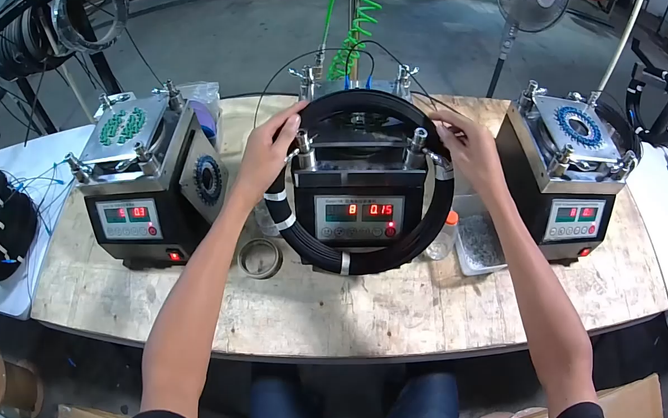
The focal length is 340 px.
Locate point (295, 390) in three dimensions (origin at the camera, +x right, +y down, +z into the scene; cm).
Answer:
(-8.3, 38.7, 65.7)

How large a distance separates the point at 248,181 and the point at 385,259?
273 millimetres

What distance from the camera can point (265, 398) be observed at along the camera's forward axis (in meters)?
0.632

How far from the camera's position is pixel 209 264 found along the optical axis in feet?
1.283

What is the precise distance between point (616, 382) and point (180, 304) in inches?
84.93

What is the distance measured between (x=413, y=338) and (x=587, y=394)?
383 millimetres

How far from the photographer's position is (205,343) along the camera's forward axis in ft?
1.186

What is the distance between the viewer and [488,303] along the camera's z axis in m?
0.635

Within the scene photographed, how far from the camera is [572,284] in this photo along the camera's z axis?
634 mm

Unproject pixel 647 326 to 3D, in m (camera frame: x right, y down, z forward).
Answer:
(1.628, 0.581, 1.131)

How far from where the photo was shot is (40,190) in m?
0.875

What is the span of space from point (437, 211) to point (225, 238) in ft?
1.116

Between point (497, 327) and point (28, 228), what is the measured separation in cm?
134.6

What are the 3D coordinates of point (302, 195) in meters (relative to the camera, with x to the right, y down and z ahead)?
(-0.053, -0.023, 0.576)

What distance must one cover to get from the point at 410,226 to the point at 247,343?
1.241 ft

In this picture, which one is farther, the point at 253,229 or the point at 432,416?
the point at 253,229

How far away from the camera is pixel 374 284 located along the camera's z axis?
0.676 meters

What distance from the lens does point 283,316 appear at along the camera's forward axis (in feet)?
2.103

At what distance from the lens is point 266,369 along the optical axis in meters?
0.733
